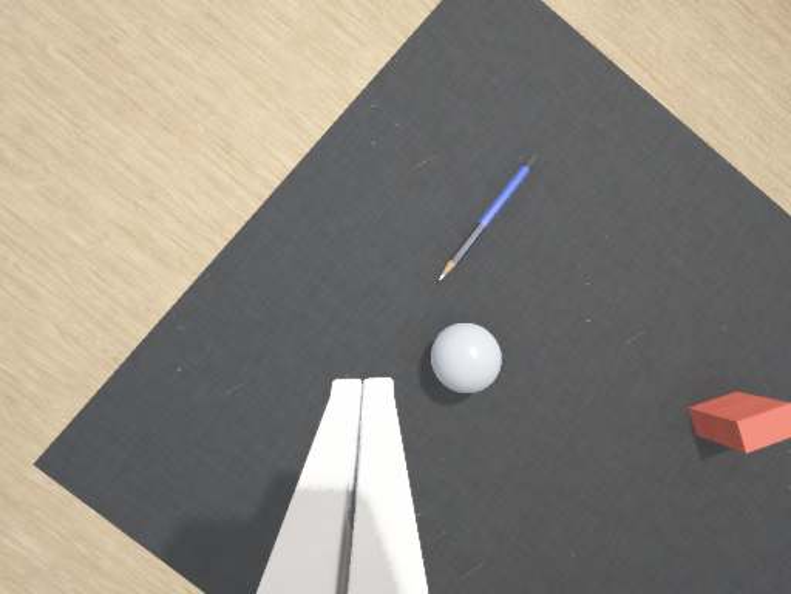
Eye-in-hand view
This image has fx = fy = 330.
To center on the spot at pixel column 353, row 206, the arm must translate left.
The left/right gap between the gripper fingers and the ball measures six centimetres to the right.
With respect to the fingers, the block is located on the right.
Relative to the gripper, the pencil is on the right.
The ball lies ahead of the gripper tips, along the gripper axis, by eleven centimetres.
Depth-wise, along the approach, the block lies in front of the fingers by ten centimetres.
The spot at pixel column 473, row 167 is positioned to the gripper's right.
